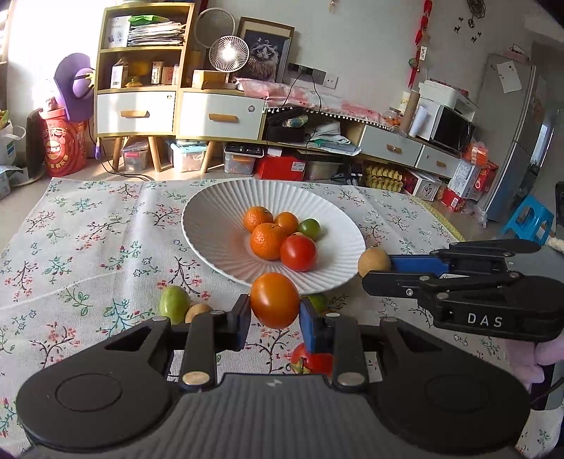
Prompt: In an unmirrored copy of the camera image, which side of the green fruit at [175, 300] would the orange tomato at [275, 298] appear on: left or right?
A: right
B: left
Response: A

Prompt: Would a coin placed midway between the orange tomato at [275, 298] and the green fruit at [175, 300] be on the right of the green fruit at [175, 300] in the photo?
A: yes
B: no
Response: A

